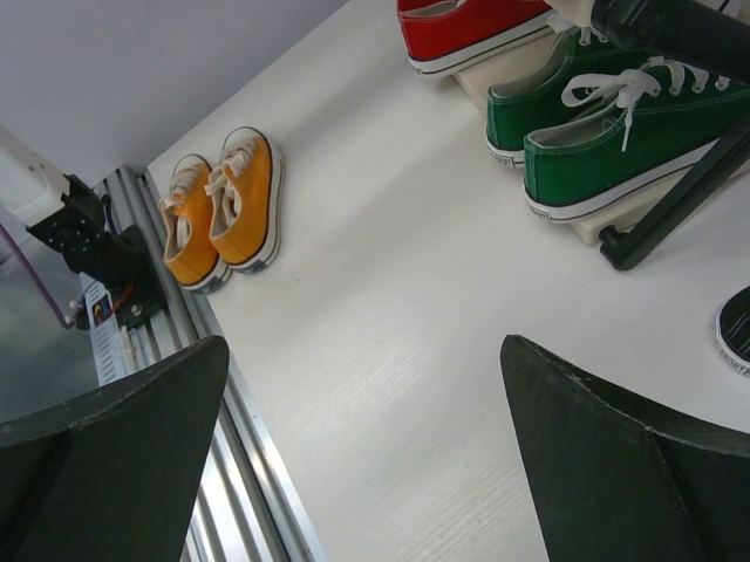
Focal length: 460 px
[INFO] nearer to end effector the black shoe at [733, 321] vs the orange shoe at [243, 187]: black shoe
